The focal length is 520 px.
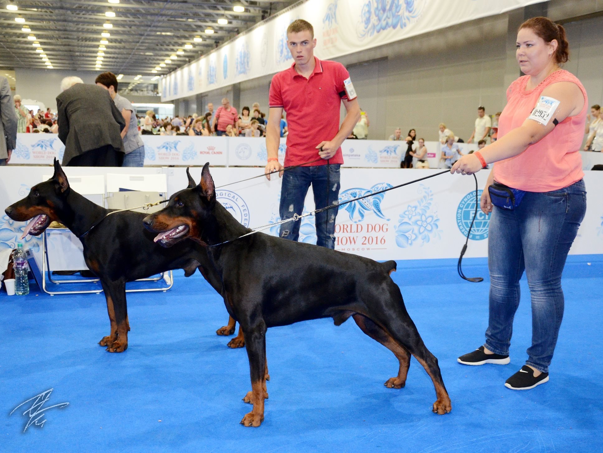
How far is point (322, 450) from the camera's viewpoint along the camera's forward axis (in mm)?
2030

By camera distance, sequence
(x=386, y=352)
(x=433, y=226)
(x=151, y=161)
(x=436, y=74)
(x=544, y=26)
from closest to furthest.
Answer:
(x=544, y=26), (x=386, y=352), (x=433, y=226), (x=151, y=161), (x=436, y=74)

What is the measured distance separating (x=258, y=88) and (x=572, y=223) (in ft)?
76.9

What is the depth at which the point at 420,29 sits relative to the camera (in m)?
9.31

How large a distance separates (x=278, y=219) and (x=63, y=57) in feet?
108

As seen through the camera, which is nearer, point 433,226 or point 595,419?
point 595,419

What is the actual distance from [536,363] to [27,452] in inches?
91.7

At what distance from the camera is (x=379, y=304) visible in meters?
2.19

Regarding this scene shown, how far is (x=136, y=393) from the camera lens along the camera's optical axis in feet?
8.16

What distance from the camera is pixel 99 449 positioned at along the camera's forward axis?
6.51ft

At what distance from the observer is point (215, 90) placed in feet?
104

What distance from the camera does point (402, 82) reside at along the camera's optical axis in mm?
14999

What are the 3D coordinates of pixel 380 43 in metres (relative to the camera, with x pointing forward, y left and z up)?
(10.72, -1.63, 3.76)

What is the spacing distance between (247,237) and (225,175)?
255cm

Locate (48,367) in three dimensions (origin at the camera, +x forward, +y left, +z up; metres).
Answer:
(2.75, 1.34, -0.75)

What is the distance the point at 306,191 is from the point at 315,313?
4.12ft

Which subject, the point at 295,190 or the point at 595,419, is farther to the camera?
the point at 295,190

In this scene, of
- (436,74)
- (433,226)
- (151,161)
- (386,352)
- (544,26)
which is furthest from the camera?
(436,74)

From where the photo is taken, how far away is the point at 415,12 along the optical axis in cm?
939

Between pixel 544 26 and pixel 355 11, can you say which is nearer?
pixel 544 26

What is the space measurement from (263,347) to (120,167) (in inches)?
119

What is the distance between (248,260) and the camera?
224 centimetres

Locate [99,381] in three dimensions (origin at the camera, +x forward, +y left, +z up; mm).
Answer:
(2604, 1013, -774)
